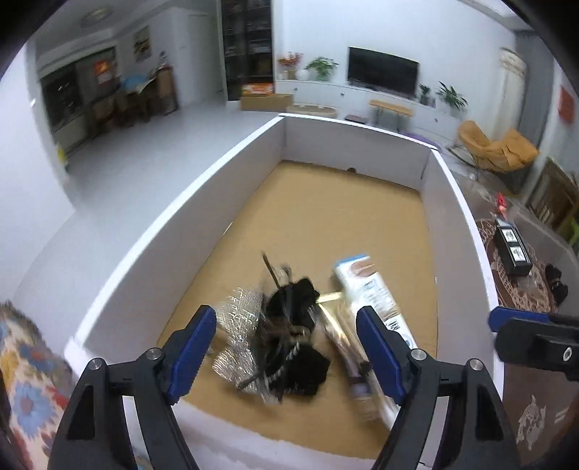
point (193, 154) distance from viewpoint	76.5in.
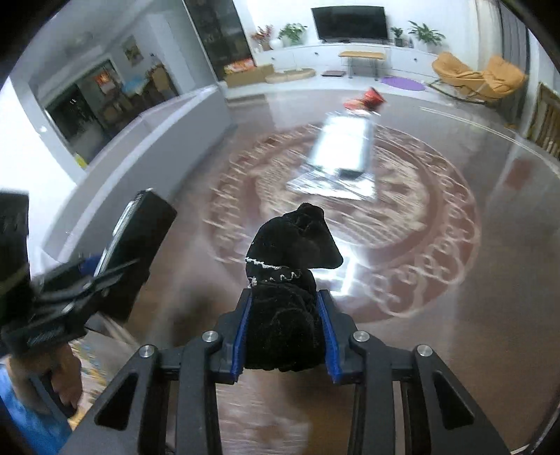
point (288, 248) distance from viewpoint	4.8in.
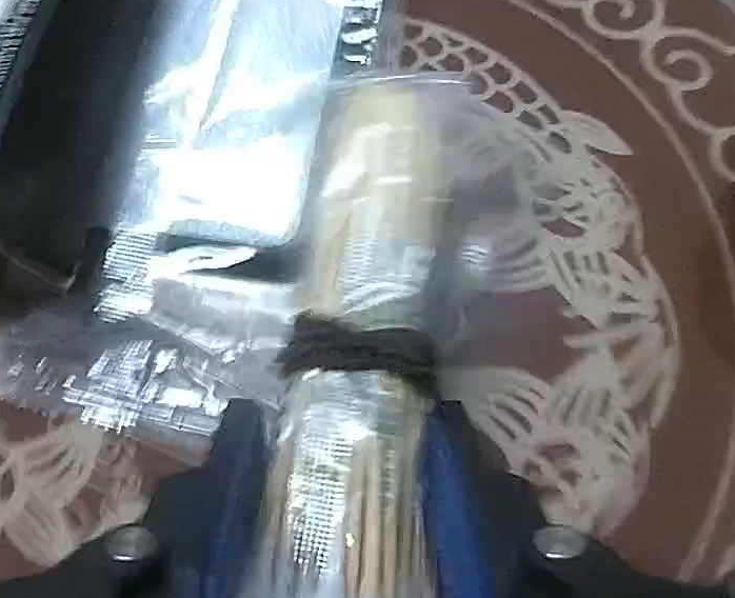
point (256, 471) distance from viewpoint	4.0in.
